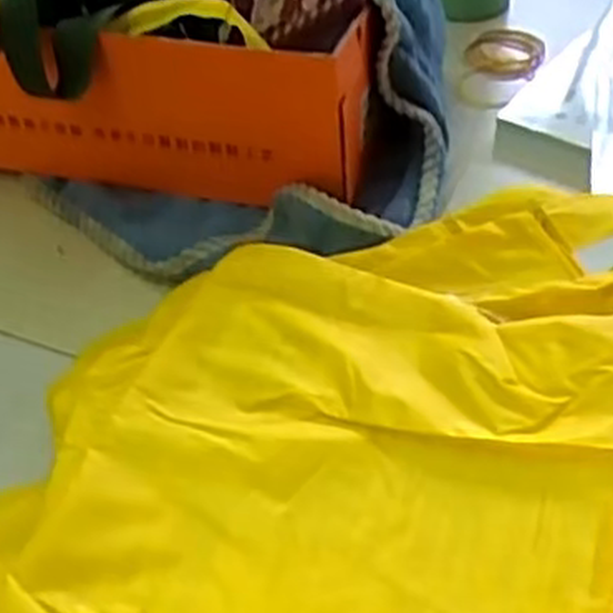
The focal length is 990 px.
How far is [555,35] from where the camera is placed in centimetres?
91.5

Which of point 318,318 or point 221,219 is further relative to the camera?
point 221,219

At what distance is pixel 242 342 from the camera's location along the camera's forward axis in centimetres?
50.4

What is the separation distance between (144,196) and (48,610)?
12.03 inches

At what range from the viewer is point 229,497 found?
445mm

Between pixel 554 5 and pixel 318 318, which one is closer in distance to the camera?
pixel 318 318

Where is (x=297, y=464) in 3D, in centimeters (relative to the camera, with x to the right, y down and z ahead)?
(-0.4, 7.2, 45.2)

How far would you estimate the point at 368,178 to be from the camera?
65.3 centimetres

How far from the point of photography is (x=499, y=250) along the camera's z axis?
0.539 meters

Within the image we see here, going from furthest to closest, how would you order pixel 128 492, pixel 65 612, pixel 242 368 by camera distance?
1. pixel 242 368
2. pixel 128 492
3. pixel 65 612

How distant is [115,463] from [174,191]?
9.77 inches

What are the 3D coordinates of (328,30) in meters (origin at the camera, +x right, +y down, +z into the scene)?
(0.013, -0.161, 0.584)

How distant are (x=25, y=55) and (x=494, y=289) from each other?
11.78 inches

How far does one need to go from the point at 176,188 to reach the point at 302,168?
0.090m

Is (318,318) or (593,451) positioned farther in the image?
(318,318)

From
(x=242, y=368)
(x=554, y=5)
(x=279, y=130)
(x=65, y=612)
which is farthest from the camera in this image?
(x=554, y=5)

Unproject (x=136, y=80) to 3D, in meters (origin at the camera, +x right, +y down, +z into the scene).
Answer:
(-0.100, -0.133, 0.589)

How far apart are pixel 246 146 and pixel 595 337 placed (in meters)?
0.250

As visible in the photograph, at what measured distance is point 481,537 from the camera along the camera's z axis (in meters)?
0.419

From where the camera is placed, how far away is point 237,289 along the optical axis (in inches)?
20.92

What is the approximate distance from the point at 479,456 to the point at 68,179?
366 mm

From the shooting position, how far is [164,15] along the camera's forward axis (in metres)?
0.591

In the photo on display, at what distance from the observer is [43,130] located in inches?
25.46
